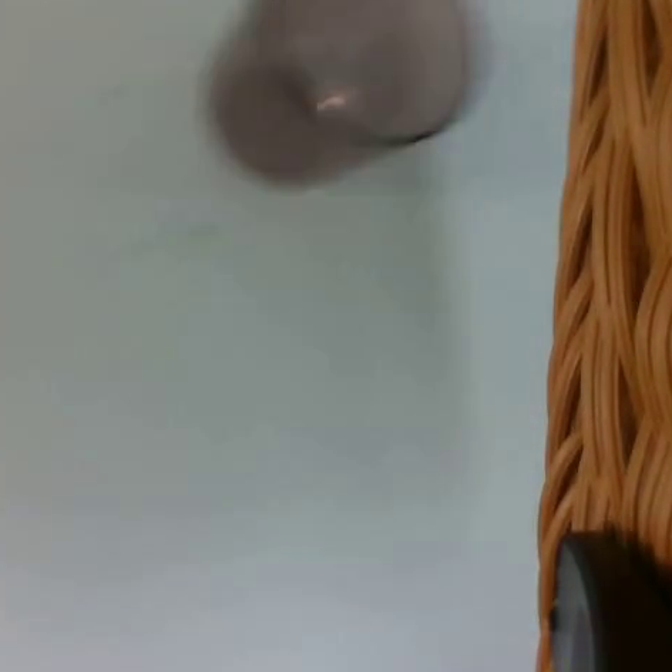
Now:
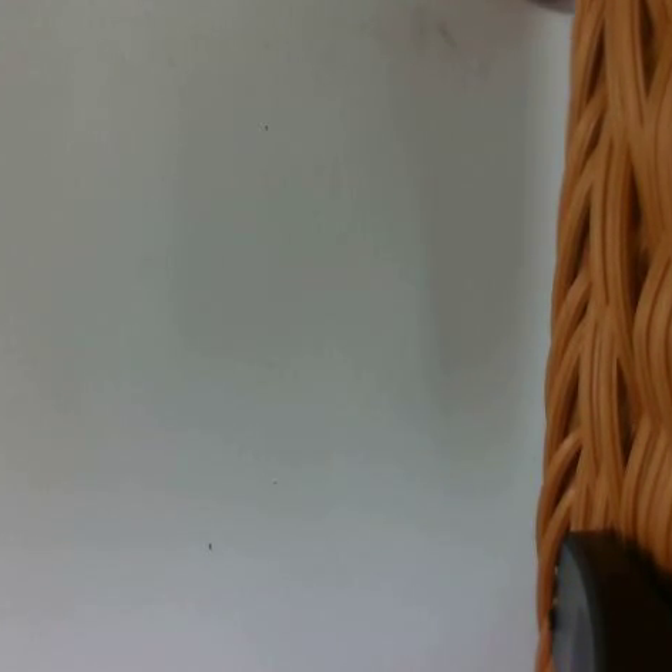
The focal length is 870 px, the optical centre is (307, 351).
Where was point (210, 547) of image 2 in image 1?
out of view
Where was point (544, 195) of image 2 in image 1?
[334, 332]
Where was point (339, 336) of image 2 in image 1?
[158, 506]
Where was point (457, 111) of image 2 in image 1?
[230, 282]
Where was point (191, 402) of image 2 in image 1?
[25, 599]
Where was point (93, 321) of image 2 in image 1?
out of view
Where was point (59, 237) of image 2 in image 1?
out of view
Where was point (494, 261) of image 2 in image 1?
[298, 401]
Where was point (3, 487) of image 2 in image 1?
out of view
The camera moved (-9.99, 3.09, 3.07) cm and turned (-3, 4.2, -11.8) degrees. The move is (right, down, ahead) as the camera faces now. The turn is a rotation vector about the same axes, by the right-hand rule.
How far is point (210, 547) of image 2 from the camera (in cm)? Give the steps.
In image 1: out of view, so can't triangulate
Estimated depth ≈ 28.3 cm
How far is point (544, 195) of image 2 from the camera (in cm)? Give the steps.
In image 1: (334, 332)
Lens distortion: small
Corrected for the turn = (334, 332) rotated by (3, -4.2, 11.8) degrees = (279, 286)
Parallax in x = 279 − 544 = -265 px
Pixels from centre = 279 − 307 = -28 px
Depth = (focal length × move right − pixels from centre × move ahead) / parallax = (870 × (-9.99) − (-28) × 3.07) / (-265) = (-8691.3 − (-85.96)) / (-265) = -8605.34 / (-265) = 32.5 cm
